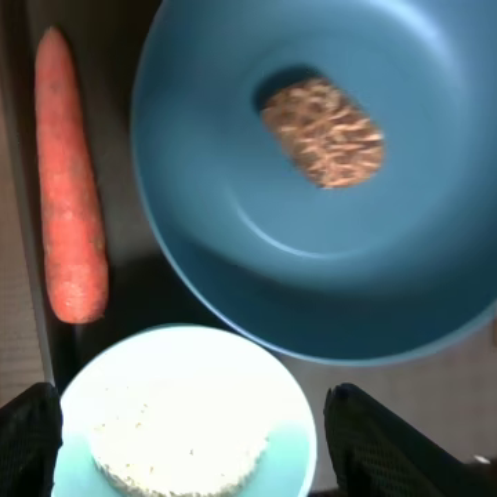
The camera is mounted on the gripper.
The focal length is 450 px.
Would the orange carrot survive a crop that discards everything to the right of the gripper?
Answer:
yes
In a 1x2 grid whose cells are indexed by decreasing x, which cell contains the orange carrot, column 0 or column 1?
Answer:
column 1
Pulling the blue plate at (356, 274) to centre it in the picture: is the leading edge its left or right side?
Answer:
left
